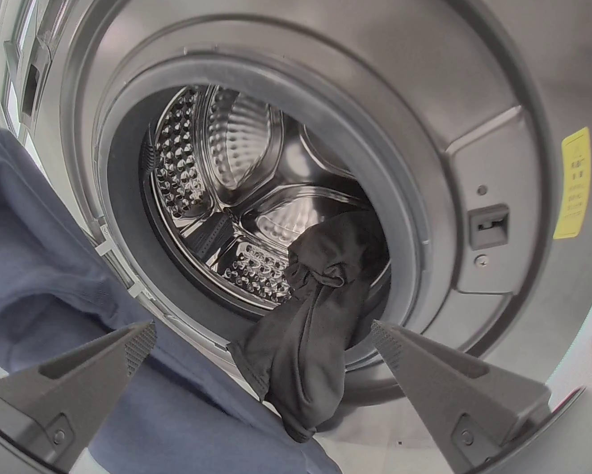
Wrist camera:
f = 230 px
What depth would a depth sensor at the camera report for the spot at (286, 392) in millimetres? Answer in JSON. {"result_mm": 216}
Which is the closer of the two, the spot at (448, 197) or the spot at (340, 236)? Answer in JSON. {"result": "spot at (448, 197)"}
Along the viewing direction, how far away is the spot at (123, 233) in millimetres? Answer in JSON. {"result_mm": 230}
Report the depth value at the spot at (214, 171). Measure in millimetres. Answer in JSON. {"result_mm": 492}
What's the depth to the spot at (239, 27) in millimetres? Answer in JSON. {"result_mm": 86}
